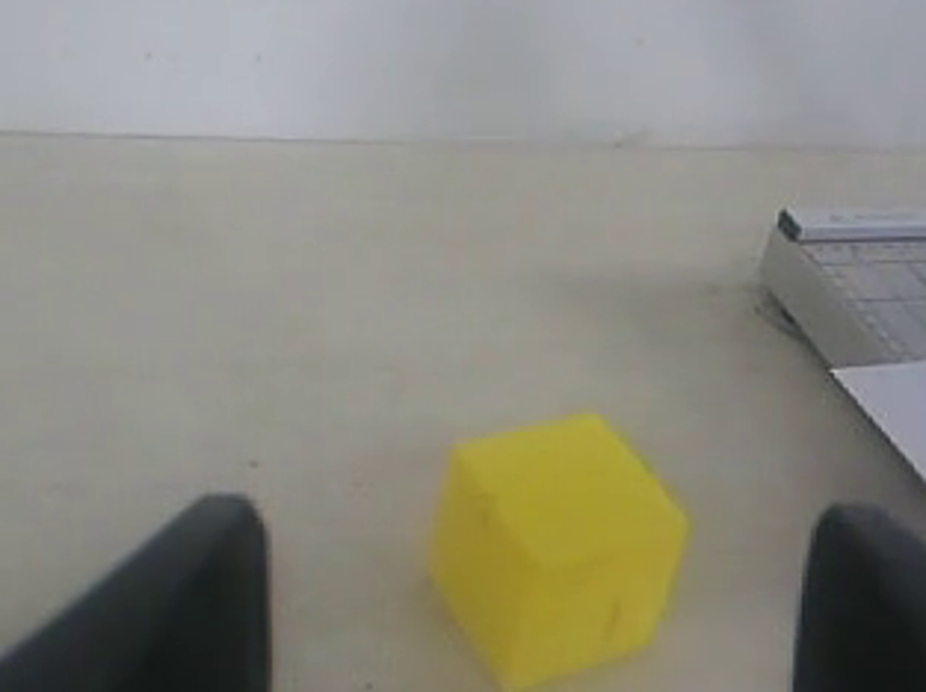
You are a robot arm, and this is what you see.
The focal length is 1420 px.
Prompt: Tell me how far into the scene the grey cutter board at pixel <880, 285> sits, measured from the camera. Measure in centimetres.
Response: About 67.8 cm.

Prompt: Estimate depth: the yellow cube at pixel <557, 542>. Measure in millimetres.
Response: About 456 mm.

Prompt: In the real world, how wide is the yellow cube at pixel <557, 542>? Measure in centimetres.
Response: About 9.0 cm.

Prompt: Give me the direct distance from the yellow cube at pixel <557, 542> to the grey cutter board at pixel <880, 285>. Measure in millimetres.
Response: About 283 mm.

